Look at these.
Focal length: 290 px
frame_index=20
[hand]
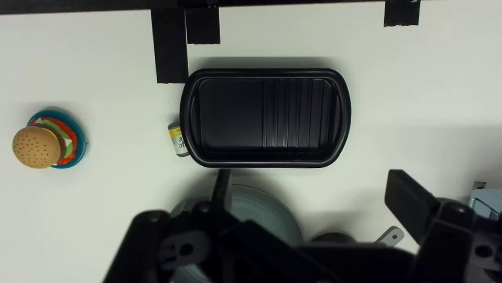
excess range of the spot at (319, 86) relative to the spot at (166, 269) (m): 0.339
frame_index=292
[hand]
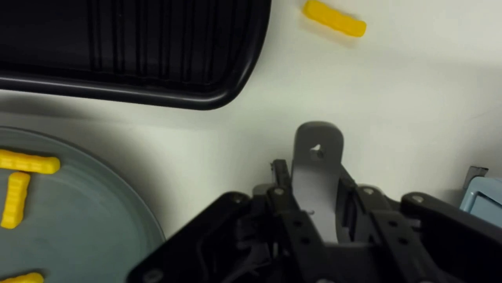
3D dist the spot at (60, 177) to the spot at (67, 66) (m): 0.098
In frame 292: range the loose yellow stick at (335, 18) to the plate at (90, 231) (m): 0.288
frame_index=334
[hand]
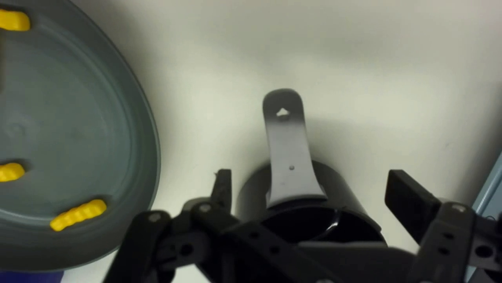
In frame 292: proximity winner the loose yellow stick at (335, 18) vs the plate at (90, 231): loose yellow stick
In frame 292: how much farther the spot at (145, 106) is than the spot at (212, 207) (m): 0.131
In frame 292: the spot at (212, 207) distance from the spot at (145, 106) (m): 0.161
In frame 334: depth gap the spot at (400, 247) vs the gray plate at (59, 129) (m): 0.067
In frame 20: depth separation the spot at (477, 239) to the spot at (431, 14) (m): 0.315
